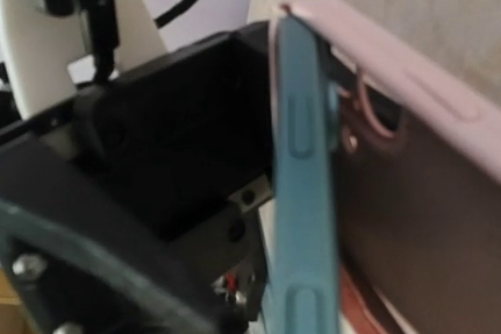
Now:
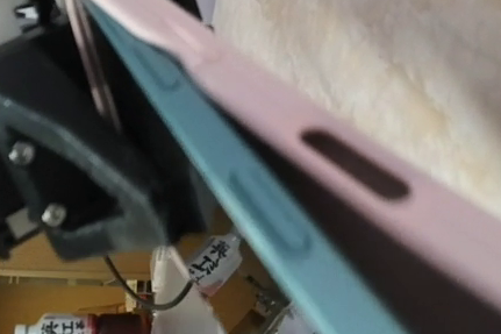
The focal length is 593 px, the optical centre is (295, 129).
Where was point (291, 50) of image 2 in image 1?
hidden
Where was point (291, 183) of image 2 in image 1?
moved
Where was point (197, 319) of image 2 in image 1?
out of view
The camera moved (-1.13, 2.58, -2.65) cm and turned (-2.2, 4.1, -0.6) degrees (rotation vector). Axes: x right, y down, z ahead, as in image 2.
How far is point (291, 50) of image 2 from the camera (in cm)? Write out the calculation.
Same point in image 1: hidden, so can't triangulate
Estimated depth ≈ 36.7 cm
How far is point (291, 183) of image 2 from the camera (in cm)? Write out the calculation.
Same point in image 1: it moved, so can't triangulate
Estimated depth ≈ 8.2 cm
